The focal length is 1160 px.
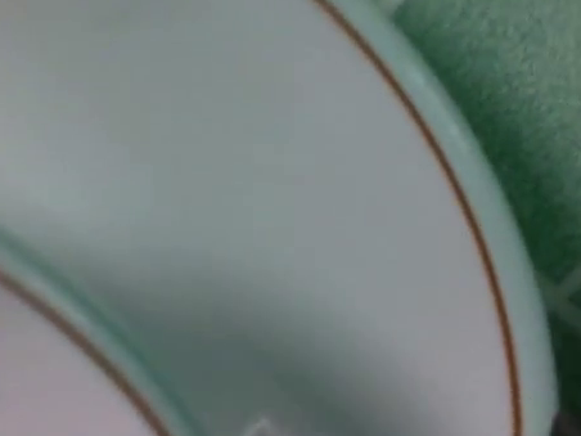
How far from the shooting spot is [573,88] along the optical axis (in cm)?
15.5

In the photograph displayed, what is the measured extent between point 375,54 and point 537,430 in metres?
0.051

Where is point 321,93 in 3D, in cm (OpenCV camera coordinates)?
(0.4, -1.4, 13.5)

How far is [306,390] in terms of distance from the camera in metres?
0.151

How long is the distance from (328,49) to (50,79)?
0.036 metres

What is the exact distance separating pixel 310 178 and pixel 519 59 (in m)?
0.035

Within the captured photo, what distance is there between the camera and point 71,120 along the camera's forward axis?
0.475ft

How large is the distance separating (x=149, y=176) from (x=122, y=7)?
0.022 metres

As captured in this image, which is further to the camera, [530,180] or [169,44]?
[530,180]

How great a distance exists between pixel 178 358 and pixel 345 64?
0.045 meters

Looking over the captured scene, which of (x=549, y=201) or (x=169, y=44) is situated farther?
(x=549, y=201)

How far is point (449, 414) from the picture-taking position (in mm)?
149

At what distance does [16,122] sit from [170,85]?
21 mm

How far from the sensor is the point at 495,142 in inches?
6.16

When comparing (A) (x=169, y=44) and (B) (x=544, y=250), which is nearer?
(A) (x=169, y=44)

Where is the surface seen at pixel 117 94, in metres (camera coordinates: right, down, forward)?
(-0.021, -0.015, 0.142)

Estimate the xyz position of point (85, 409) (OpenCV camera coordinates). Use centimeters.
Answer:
(-2.7, 2.5, 15.2)

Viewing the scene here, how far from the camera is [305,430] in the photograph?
0.153 meters

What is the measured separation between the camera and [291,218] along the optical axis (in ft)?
0.468

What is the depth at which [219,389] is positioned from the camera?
0.500ft

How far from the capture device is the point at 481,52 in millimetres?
153
